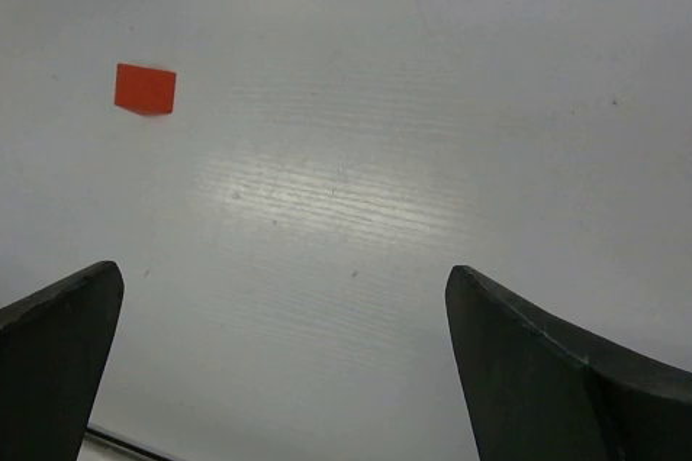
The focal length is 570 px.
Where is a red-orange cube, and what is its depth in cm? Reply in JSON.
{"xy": [142, 89], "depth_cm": 37.9}
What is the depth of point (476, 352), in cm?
12.3
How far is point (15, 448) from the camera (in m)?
0.10
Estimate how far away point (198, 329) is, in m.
0.36
